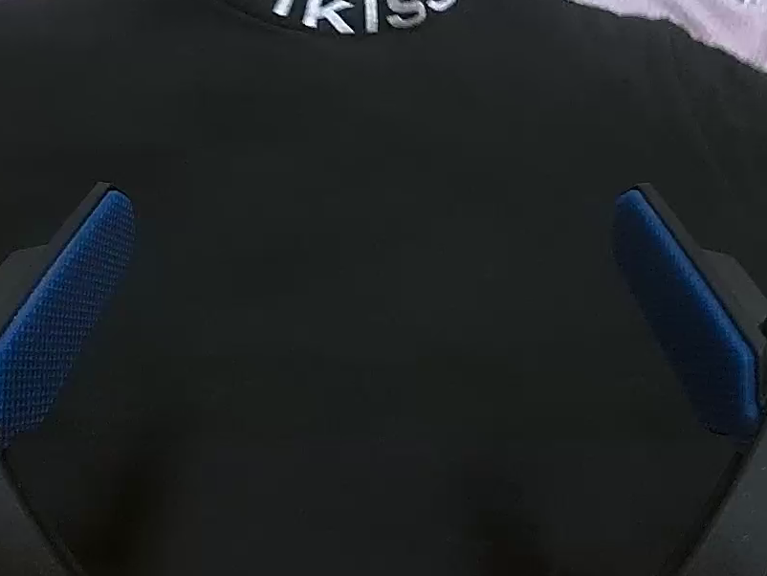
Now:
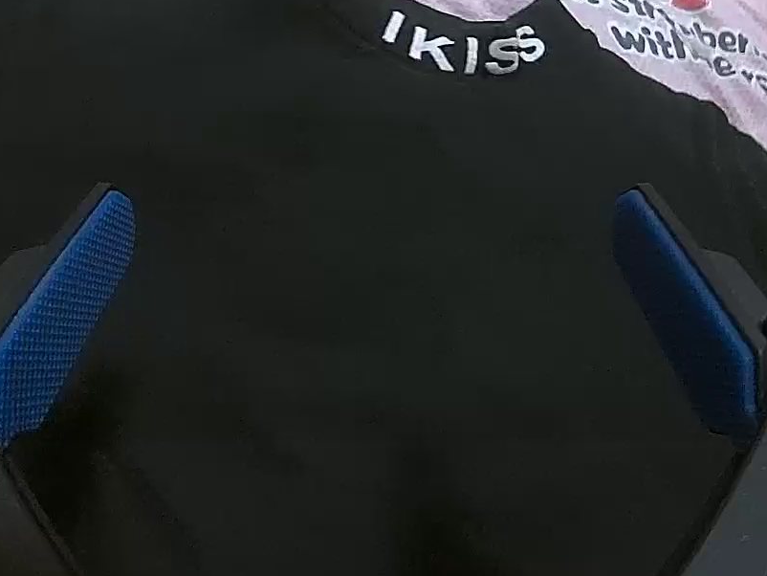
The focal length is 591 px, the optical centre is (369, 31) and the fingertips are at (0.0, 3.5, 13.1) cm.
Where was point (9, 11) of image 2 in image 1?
out of view
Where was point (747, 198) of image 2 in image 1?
[717, 122]
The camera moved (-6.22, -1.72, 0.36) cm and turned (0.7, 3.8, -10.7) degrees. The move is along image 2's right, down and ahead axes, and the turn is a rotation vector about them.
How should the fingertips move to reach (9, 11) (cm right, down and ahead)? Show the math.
In image 1: out of view, so can't triangulate
Estimated depth ~ 17.9 cm
Right of the camera ~ -12.6 cm
Down from the camera ~ -0.7 cm
Offset = (right, down, depth) - fingertips = (-12.6, -0.7, 17.9) - (0.0, 3.5, 13.1) = (-12.6, -4.2, 4.8) cm
Between the fingers? no
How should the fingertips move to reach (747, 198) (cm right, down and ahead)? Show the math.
In image 1: (717, 122)
Lens distortion: too large to triangulate
Estimated depth ~ 27.5 cm
Right of the camera ~ 21.4 cm
Down from the camera ~ 9.5 cm
Offset = (right, down, depth) - fingertips = (21.4, 9.5, 27.5) - (0.0, 3.5, 13.1) = (21.4, 6.0, 14.4) cm
Between the fingers? no
